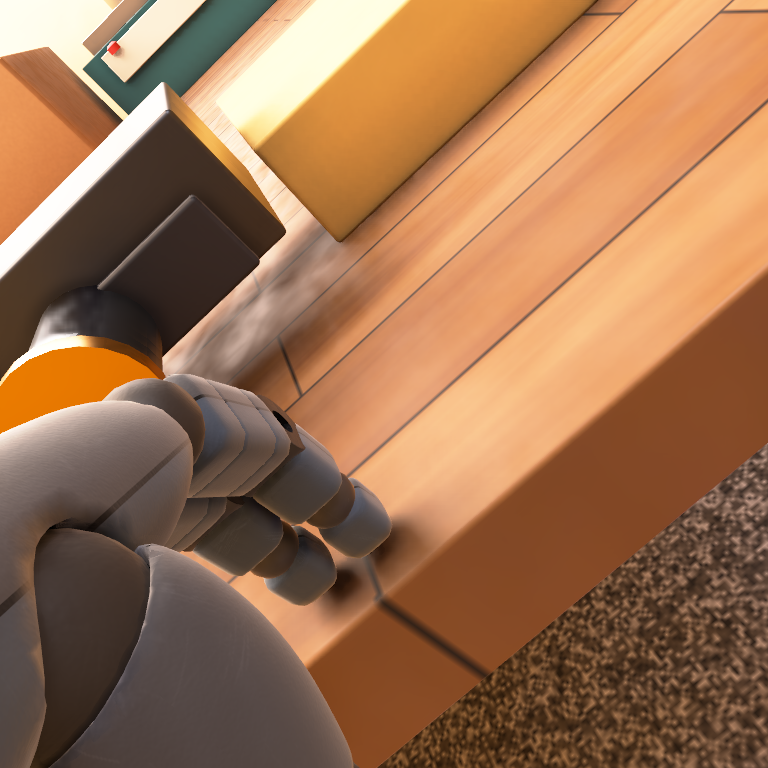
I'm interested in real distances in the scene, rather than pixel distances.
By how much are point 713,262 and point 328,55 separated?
22.9 cm

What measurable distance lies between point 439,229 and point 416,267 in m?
0.021

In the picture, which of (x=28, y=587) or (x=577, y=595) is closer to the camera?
(x=28, y=587)

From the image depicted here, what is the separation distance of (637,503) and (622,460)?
0.054 ft

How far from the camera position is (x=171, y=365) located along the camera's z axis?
0.388m

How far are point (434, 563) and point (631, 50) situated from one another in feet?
0.709

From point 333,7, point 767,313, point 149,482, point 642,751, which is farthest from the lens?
point 642,751

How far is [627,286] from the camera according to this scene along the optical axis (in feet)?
0.613

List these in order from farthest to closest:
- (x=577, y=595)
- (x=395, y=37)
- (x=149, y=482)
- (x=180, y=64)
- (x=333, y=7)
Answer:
(x=180, y=64) > (x=333, y=7) > (x=395, y=37) > (x=577, y=595) > (x=149, y=482)

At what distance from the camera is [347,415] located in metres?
0.237

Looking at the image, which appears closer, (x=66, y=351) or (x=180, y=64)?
(x=66, y=351)

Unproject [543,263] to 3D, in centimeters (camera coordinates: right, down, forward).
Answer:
(5.0, -3.8, 21.9)

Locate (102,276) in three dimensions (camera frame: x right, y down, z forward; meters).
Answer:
(-0.103, -0.039, 0.255)

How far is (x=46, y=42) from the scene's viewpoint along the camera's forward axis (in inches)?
89.08

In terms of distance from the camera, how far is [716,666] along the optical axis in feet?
2.693

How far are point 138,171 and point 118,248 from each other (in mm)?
29

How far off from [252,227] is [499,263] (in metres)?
0.094

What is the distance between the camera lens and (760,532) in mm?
885

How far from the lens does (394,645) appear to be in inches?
7.14

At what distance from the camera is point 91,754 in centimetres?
6.2

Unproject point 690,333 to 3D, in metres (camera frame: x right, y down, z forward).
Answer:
(0.072, -0.012, 0.164)

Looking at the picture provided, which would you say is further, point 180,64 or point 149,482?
point 180,64

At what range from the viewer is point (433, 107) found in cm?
32.2
